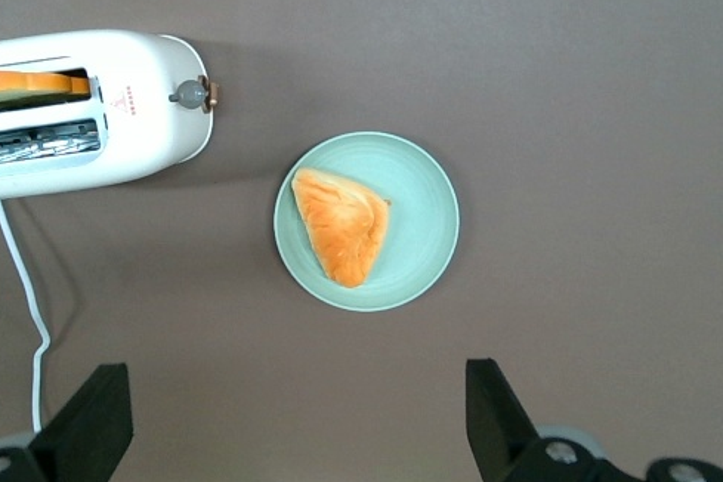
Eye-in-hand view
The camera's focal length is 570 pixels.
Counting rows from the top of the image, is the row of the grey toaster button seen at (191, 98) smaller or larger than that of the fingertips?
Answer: Smaller.
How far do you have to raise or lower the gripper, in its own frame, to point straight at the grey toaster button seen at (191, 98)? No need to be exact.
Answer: 6 centimetres up.
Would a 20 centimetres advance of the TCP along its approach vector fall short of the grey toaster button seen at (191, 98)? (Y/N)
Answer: Y.
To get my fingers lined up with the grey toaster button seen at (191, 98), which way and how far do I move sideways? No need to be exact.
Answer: 12 centimetres to the left.
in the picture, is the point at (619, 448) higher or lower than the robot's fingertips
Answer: Lower.
